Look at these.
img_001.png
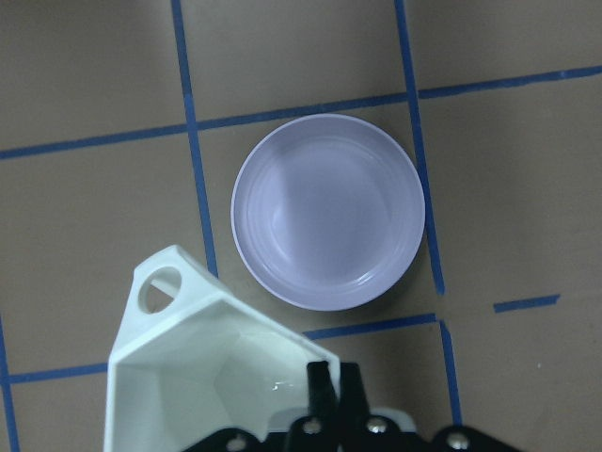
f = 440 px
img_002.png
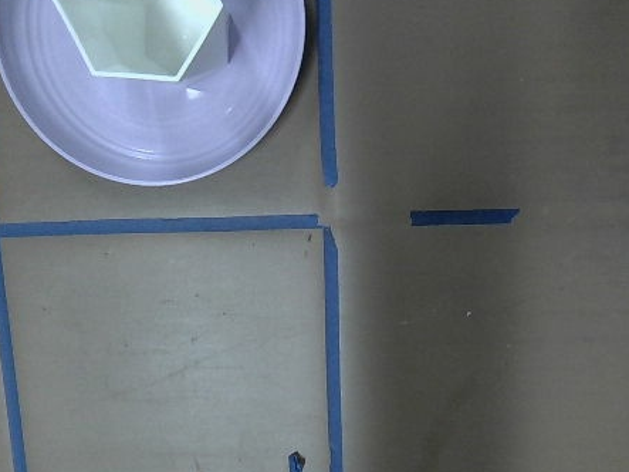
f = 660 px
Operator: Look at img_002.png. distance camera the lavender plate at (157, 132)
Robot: The range from the camera to the lavender plate at (157, 132) is 450 mm.
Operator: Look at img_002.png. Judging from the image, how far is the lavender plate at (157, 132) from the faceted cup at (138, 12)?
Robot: Measured in 3D, the distance from the lavender plate at (157, 132) to the faceted cup at (138, 12) is 77 mm.
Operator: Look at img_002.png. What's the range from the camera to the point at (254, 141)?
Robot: Looking through the camera, the point at (254, 141) is about 428 mm away.
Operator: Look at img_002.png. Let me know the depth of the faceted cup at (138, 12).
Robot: The faceted cup at (138, 12) appears at a camera distance of 437 mm.
